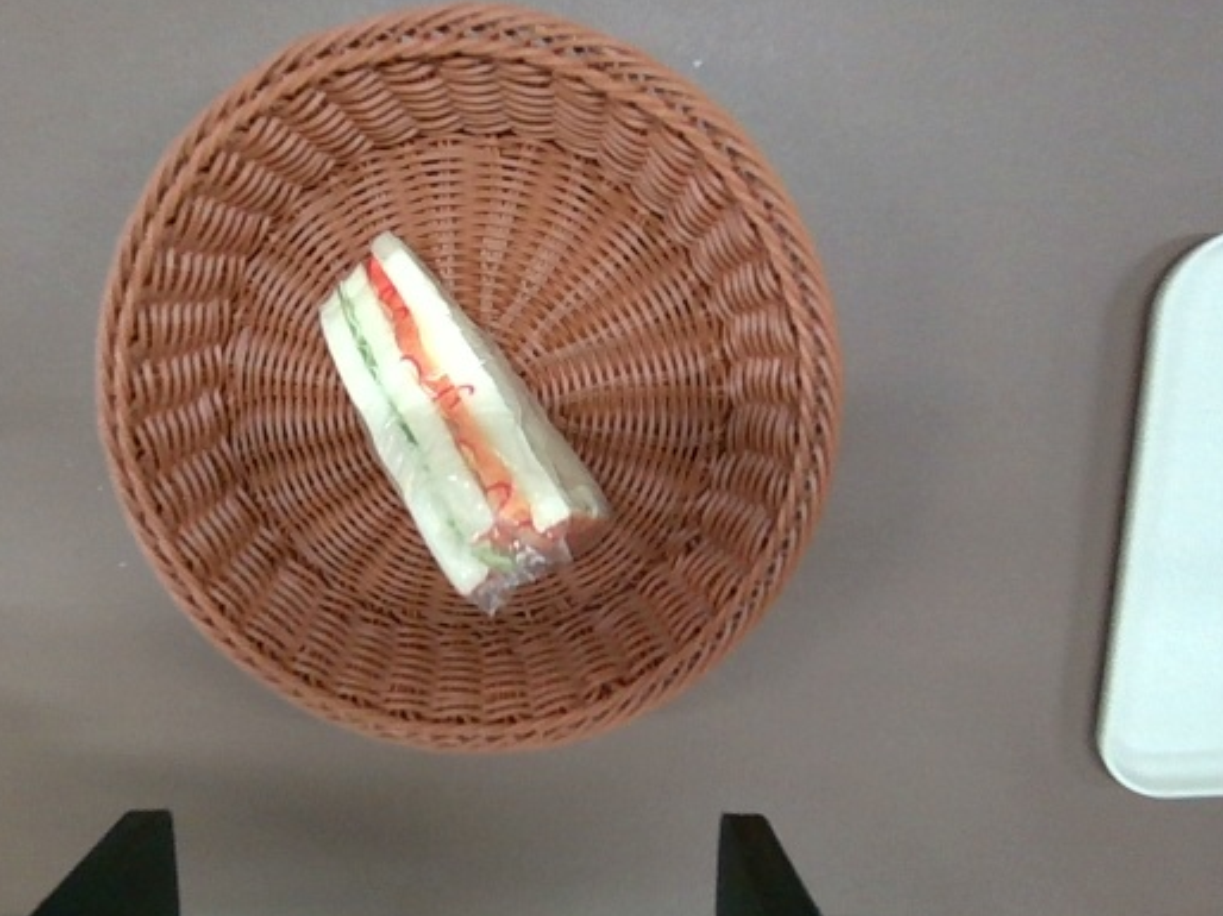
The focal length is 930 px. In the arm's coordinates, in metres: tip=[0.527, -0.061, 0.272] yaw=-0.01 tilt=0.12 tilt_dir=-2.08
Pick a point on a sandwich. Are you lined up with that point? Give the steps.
Sandwich: pixel (453, 419)
Spot straight below the gripper: (507, 574)
Gap right in the image ≈ -0.020 m
Gap up in the image ≈ 0.046 m
Image right, in the arm's axes = (cos(yaw), sin(yaw)) = (cos(-0.01), sin(-0.01)) = (1.000, -0.010)
Image up, in the arm's axes = (-sin(yaw), cos(yaw)) = (0.010, 1.000)
Move = gap right * image right + gap up * image up = -0.020 * (1.000, -0.010) + 0.046 * (0.010, 1.000) = (-0.020, 0.046) m
Target = tip + move = (0.527, -0.061) + (-0.020, 0.046) = (0.507, -0.015) m
Distance to move = sqrt((-0.020)^2 + 0.046^2) = 0.050 m
Lined up (within 0.02 m)? 0.050 >= 0.02, so no
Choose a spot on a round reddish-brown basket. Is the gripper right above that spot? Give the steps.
Round reddish-brown basket: pixel (208, 234)
Spot straight below the gripper: (507, 574)
Gap right in the image ≈ -0.124 m
Gap up in the image ≈ 0.112 m
Image right, in the arm's axes = (cos(yaw), sin(yaw)) = (cos(-0.01), sin(-0.01)) = (1.000, -0.010)
Image up, in the arm's axes = (-sin(yaw), cos(yaw)) = (0.010, 1.000)
Move = gap right * image right + gap up * image up = -0.124 * (1.000, -0.010) + 0.112 * (0.010, 1.000) = (-0.123, 0.113) m
Target = tip + move = (0.527, -0.061) + (-0.123, 0.113) = (0.404, 0.052) m
Distance to move = sqrt((-0.123)^2 + 0.113^2) = 0.167 m
Lined up (within 0.02 m)? 0.167 >= 0.02, so no
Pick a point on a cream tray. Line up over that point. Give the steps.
Cream tray: pixel (1202, 546)
Spot straight below the gripper: (507, 574)
Gap right in the image ≈ 0.309 m
Gap up in the image ≈ -0.026 m, ignoring height (the point only appears above the landing spot because of the viewpoint)
Image right, in the arm's axes = (cos(yaw), sin(yaw)) = (cos(-0.01), sin(-0.01)) = (1.000, -0.010)
Image up, in the arm's axes = (-sin(yaw), cos(yaw)) = (0.010, 1.000)
Move = gap right * image right + gap up * image up = 0.309 * (1.000, -0.010) + (-0.026) * (0.010, 1.000) = (0.309, -0.029) m
Target = tip + move = (0.527, -0.061) + (0.309, -0.029) = (0.836, -0.090) m
Distance to move = sqrt(0.309^2 + (-0.029)^2) = 0.310 m
Lined up to begin with (within 0.02 m)? 0.310 >= 0.02, so no
